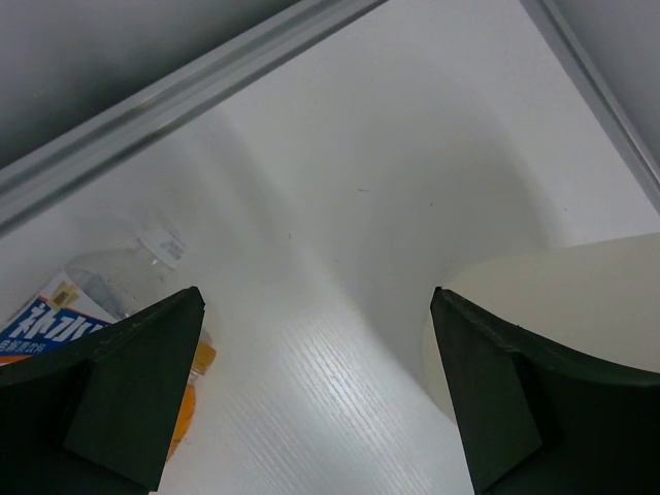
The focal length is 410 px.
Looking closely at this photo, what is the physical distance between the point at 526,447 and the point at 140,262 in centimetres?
25.3

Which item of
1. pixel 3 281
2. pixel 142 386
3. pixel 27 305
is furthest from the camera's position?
pixel 3 281

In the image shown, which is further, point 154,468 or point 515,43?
point 515,43

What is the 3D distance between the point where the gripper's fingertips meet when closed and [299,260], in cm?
18.1

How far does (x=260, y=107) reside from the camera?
33.1cm

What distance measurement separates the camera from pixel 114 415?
0.090 metres

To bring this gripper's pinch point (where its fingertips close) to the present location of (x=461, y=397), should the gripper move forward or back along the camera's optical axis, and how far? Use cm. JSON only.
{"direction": "back", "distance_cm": 2.9}

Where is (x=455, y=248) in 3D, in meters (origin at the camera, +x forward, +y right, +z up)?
(0.355, 0.107, 0.000)

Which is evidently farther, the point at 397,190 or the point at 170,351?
the point at 397,190

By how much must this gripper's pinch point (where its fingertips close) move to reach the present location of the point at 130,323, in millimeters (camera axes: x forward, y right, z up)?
(-43, -47, -1)

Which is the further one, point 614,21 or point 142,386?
point 614,21

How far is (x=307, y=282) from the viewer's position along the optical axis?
1.080 feet

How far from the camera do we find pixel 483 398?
10.3 centimetres

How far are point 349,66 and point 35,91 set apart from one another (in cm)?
26.4

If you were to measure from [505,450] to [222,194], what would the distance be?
279 mm

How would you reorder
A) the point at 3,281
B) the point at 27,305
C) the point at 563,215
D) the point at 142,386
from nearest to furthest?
the point at 142,386
the point at 27,305
the point at 3,281
the point at 563,215

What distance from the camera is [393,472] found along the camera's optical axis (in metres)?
0.333

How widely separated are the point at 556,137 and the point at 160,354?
1.309ft

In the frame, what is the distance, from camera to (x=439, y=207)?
35.5 cm

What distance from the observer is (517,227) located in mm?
368

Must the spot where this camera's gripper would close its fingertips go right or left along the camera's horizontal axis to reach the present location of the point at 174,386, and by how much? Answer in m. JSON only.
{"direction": "left", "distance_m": 0.042}

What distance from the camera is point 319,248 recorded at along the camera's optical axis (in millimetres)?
333

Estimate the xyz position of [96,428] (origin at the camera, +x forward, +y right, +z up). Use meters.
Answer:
(0.083, -0.049, -0.037)

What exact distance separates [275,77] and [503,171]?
0.718 ft

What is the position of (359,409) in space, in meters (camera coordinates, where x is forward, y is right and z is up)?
(0.331, 0.021, -0.133)

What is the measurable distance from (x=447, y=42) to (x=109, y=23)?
29.0 centimetres

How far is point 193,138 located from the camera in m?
0.320
